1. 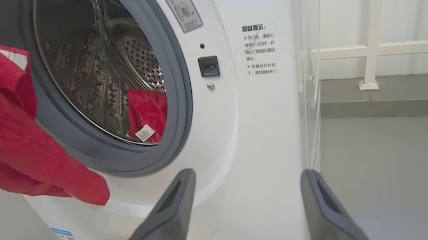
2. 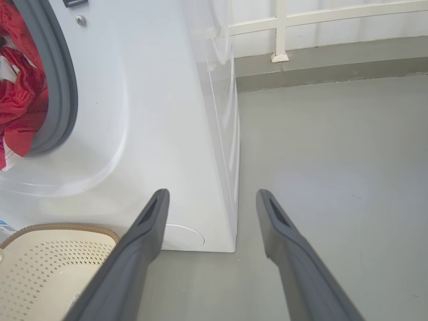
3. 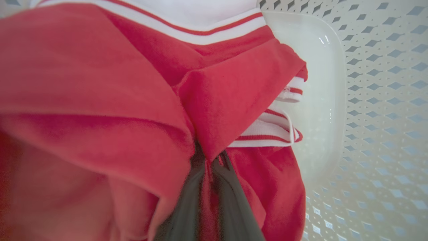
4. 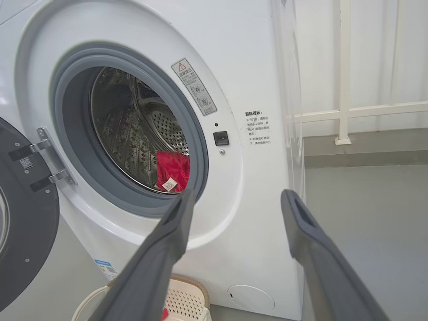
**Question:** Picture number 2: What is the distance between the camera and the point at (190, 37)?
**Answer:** The point at (190, 37) sits 6.5 inches from the camera.

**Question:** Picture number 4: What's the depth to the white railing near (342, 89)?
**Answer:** The distance from the camera to the white railing near (342, 89) comes out to 34.5 inches.

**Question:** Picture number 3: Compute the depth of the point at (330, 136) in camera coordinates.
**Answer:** Looking through the camera, the point at (330, 136) is about 6.7 inches away.

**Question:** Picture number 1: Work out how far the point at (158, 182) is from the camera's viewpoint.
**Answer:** The picture puts the point at (158, 182) at a depth of 16.3 inches.

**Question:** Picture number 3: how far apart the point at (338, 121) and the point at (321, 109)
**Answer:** The distance separating the point at (338, 121) and the point at (321, 109) is roughly 0.8 inches.

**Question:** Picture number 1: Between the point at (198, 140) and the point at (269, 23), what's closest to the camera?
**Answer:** Of the point at (198, 140) and the point at (269, 23), the one in front from the camera's view is the point at (269, 23).

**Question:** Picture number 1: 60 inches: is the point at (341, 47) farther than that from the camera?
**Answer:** no

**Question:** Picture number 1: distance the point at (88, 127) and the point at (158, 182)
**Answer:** Taking depth into account, the point at (88, 127) and the point at (158, 182) are 7.5 inches apart.

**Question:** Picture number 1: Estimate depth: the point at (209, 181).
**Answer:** The point at (209, 181) appears at a camera distance of 14.3 inches.

